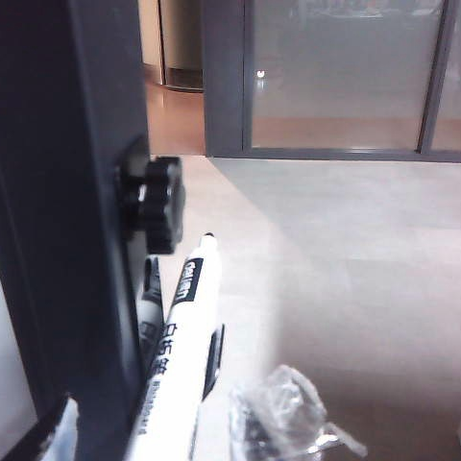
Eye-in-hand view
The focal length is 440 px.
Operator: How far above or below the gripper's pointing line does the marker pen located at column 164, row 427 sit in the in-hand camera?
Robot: down: 9 mm
